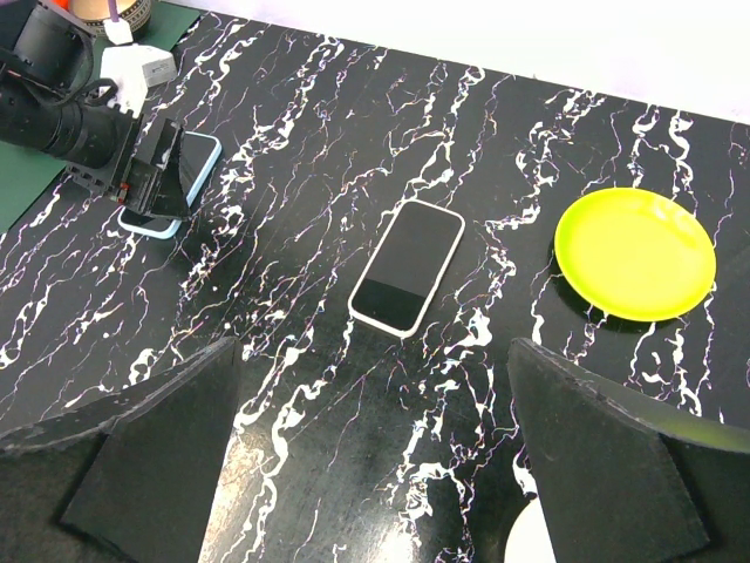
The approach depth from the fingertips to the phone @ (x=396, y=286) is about 22.3 cm.
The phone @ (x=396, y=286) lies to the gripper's right.
